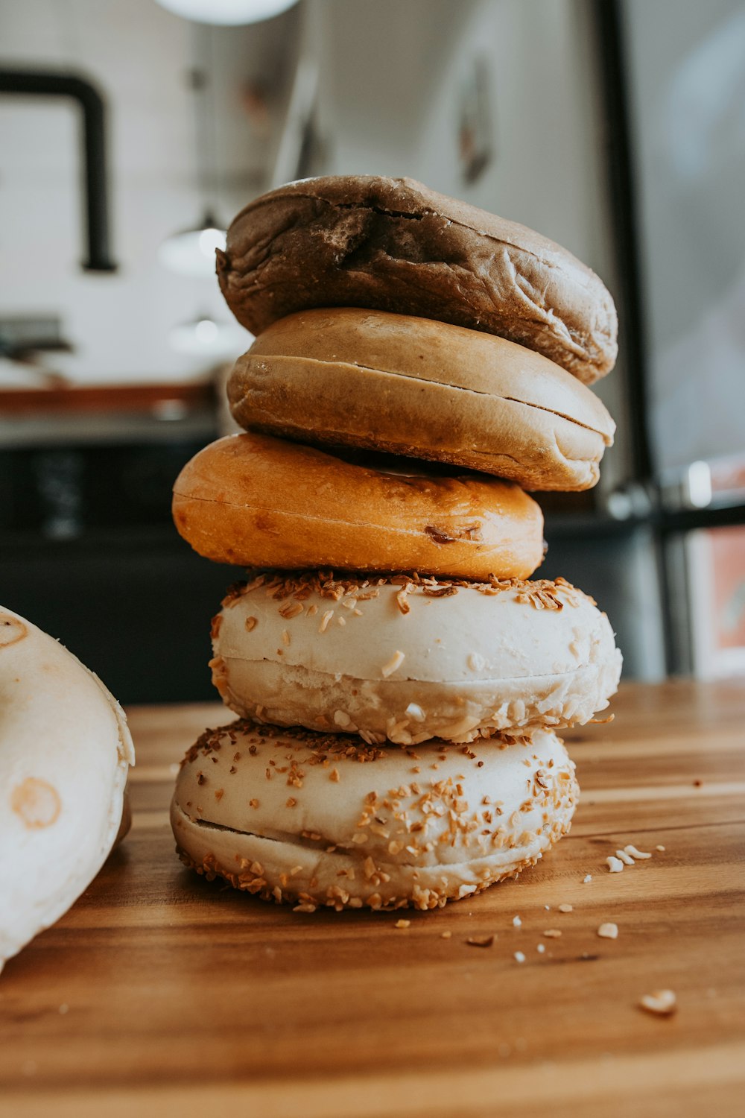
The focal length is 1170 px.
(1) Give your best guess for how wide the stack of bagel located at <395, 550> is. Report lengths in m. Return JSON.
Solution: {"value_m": 0.113}
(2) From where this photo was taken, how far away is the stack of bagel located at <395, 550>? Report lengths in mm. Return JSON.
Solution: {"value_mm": 319}
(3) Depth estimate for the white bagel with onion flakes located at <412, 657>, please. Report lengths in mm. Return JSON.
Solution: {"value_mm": 303}
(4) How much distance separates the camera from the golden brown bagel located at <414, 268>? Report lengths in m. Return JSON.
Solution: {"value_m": 0.309}
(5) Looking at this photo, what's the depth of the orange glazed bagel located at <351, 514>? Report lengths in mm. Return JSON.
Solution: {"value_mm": 316}
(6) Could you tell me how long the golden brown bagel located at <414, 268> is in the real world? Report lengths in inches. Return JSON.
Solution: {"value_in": 4.2}
